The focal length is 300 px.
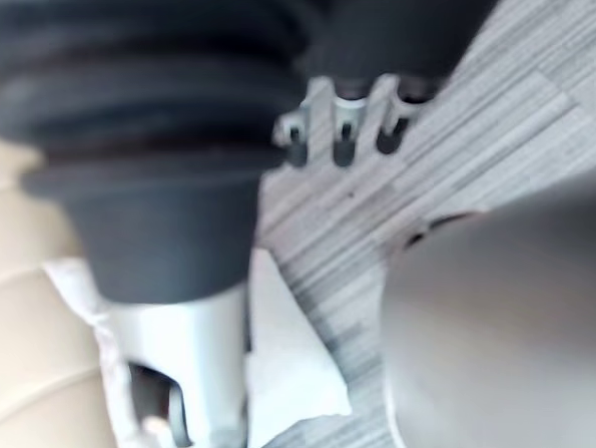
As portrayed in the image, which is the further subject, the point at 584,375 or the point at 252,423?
the point at 252,423

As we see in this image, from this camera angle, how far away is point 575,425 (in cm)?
6.2

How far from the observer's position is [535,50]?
545mm

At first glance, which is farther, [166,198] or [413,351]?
[413,351]

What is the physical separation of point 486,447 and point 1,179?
2.550 ft

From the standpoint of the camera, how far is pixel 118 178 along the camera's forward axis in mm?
43

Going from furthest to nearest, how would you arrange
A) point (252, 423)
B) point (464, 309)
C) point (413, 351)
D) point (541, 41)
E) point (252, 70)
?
point (541, 41)
point (252, 423)
point (413, 351)
point (464, 309)
point (252, 70)

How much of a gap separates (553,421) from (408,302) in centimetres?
9.8

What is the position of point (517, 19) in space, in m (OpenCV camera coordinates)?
(0.415, -0.387, 0.569)

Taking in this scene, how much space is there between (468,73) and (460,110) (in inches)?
3.02

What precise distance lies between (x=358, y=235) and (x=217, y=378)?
0.548m

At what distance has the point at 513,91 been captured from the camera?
549 mm

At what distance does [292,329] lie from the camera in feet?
1.791

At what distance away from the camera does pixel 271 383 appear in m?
0.441

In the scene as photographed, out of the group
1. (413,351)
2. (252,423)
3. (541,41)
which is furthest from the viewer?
(541,41)

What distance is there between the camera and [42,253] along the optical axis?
493 millimetres

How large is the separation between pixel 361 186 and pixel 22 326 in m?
0.620

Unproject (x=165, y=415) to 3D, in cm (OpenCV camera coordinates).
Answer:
(-3.1, 4.5, 6.8)

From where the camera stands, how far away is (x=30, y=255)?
1.589 feet

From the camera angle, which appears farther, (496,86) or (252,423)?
(496,86)

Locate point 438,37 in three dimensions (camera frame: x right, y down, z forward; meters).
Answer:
(0.027, -0.036, 0.059)

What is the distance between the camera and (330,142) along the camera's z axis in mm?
684

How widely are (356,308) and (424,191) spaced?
263mm
